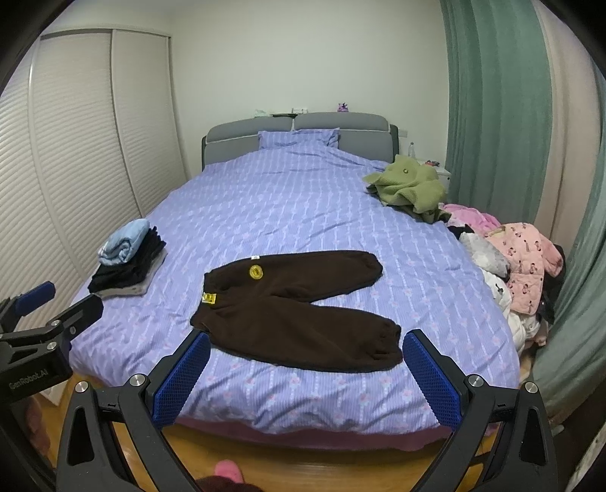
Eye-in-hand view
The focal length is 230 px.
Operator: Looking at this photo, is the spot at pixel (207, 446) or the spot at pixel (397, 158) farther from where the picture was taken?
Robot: the spot at pixel (397, 158)
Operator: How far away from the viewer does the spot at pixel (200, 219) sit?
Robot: 1.073 m
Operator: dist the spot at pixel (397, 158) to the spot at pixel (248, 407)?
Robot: 1.422 m
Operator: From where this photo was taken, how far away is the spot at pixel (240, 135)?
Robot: 1.934 m
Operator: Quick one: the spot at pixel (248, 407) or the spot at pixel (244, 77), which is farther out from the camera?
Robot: the spot at pixel (244, 77)
